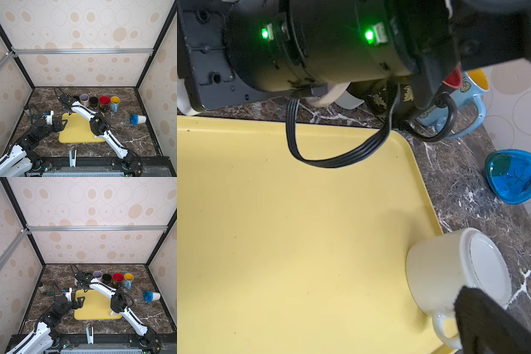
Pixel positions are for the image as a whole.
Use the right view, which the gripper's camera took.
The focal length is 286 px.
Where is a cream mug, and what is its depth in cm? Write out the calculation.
Pixel: (449, 272)
Edge pixels: (419, 307), (501, 255)
Size in pixels = √((501 - 419)² + (307 - 255)²) = 97 px
True size ≈ 10.8 cm
Distance = focal length · true size / size in pixels = 286 · 10.8 / 97 = 31.8 cm
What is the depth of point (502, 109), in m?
0.738
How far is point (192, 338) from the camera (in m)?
0.207
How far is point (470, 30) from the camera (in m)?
0.091
